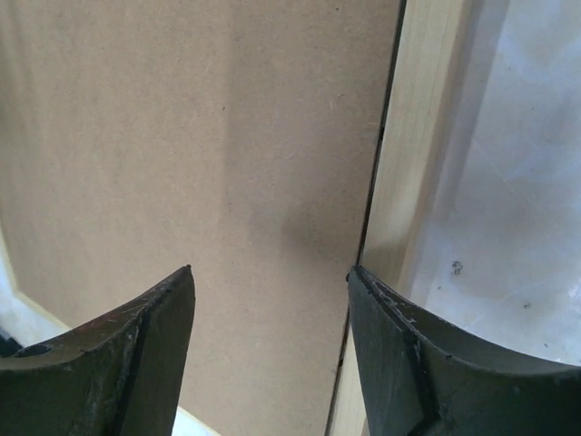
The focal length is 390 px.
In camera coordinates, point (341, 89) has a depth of 5.5 inches.
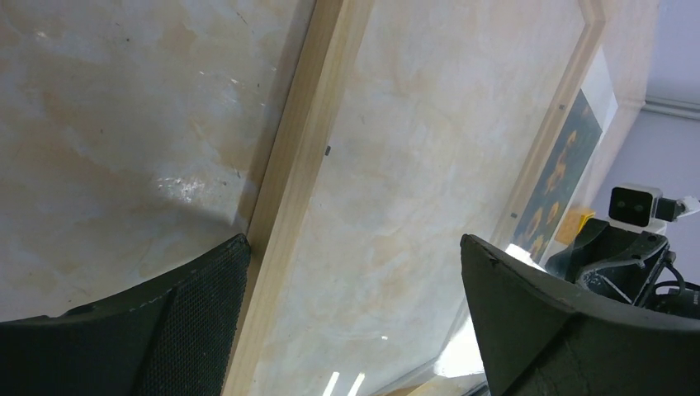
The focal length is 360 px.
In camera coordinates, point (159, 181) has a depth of 4.8 inches.
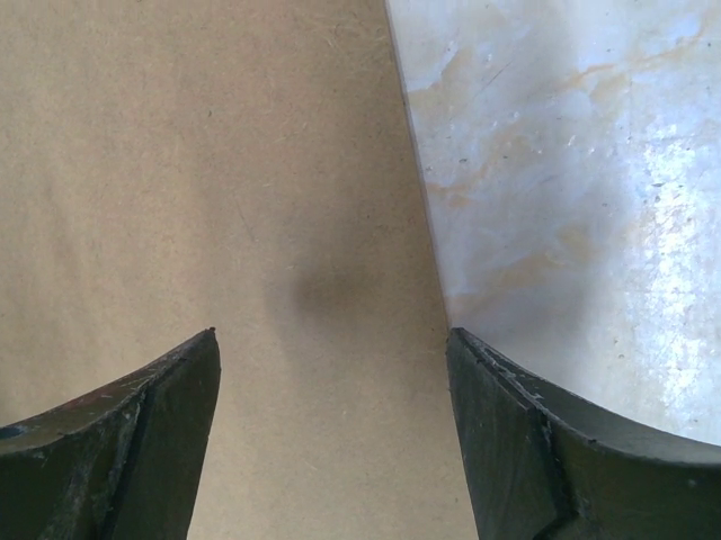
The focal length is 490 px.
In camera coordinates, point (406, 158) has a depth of 5.7 inches.
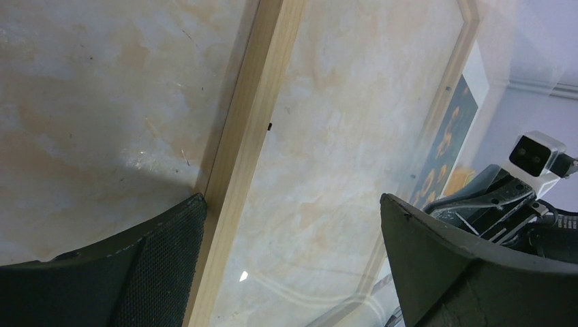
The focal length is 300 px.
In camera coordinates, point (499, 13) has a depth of 18.9 inches.
